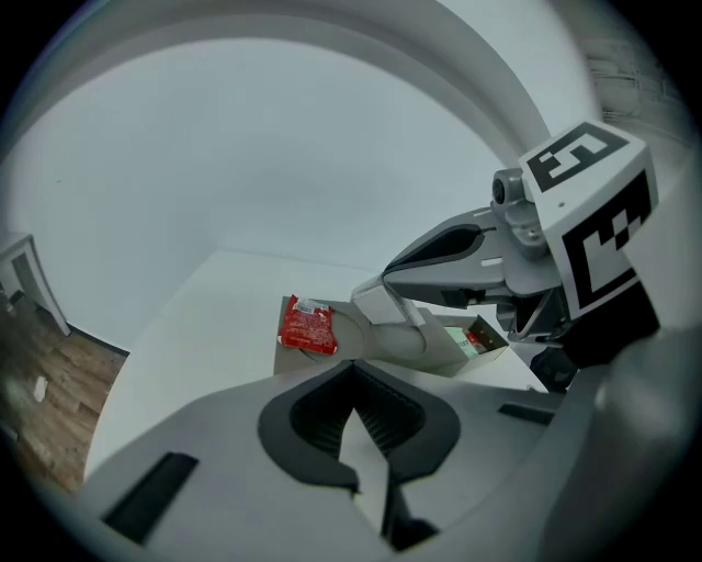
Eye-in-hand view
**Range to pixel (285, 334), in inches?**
5.8 inches

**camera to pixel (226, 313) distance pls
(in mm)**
231 millimetres

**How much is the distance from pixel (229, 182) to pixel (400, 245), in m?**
0.513 metres

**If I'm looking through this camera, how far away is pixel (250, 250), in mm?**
413 millimetres

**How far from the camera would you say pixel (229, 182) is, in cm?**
31.5 centimetres

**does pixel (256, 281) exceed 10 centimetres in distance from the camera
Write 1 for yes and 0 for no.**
1

